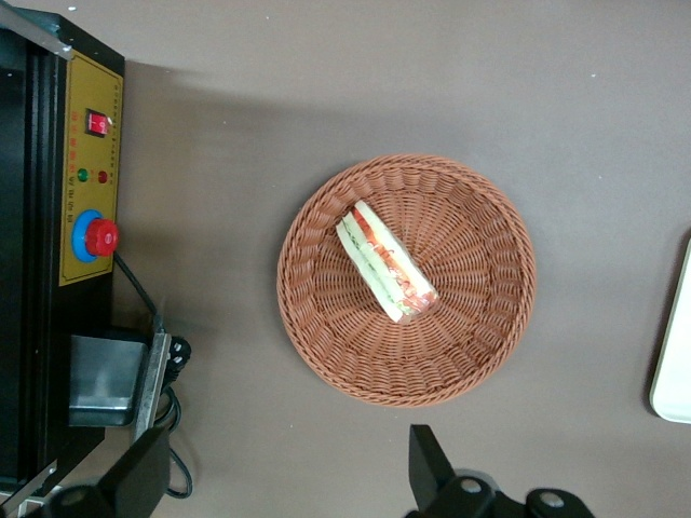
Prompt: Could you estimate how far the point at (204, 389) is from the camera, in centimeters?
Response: around 55.0 cm

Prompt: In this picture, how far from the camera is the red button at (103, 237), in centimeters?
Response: around 46.2 cm

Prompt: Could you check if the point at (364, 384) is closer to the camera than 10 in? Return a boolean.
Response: false

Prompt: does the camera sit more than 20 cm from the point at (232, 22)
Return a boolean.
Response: true

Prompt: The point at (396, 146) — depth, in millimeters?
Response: around 504 mm

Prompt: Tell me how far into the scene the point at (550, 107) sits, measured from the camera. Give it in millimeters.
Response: around 498 mm

